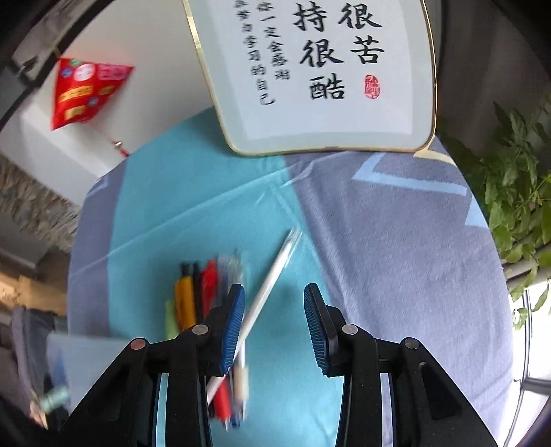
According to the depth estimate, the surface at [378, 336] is 12 centimetres from the camera.
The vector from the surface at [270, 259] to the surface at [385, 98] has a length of 16 centimetres.
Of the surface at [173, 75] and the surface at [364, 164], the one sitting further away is the surface at [173, 75].
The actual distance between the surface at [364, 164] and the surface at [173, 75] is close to 46 centimetres.
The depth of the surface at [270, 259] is 16 centimetres.
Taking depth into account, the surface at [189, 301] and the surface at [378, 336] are 14 centimetres apart.
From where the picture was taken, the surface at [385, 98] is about 12 centimetres away.
